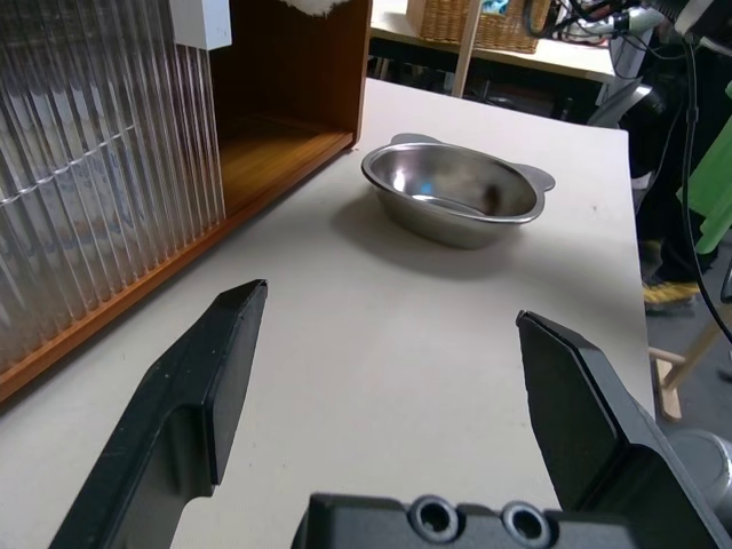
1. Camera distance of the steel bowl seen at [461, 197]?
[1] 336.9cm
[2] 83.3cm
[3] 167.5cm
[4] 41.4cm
[4] 41.4cm
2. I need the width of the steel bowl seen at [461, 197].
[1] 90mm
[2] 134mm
[2] 134mm
